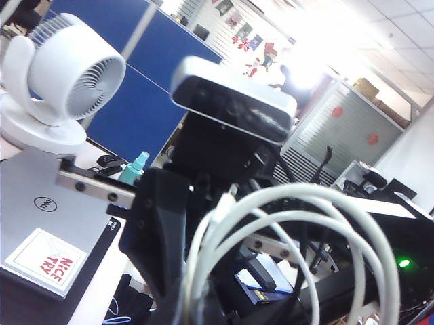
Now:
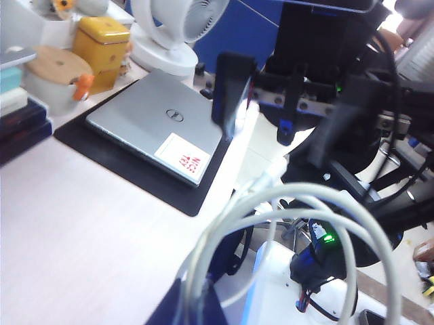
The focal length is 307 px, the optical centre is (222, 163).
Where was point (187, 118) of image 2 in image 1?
[63, 207]
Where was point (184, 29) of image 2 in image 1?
[66, 106]
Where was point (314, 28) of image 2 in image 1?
moved
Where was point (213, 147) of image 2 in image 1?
[94, 240]
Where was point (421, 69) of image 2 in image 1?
[306, 144]
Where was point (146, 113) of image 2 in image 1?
[4, 204]
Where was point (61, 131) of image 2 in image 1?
out of view
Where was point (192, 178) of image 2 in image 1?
[56, 288]
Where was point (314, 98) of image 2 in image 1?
moved
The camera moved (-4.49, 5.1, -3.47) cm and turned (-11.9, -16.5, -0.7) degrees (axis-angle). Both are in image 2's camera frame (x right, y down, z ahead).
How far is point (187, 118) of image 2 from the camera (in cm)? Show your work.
In image 1: (63, 207)
Lens distortion: small
With the camera's turn undone = (63, 207) rotated by (11.9, 16.5, 0.7) degrees = (164, 140)
Parallax in x = 164 - 187 = -23 px
Pixels from centre = 164 - 222 = -58 px
Depth = (focal length * move right - pixels from centre * move ahead) / parallax = (307 * (-4.49) - (-58) * (-3.47)) / (-23) = (-1378.43 - 201.26) / (-23) = -1579.69 / (-23) = 68.7 cm
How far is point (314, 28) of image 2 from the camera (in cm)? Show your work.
In image 1: it moved, so can't triangulate
Estimated depth ≈ 23.2 cm
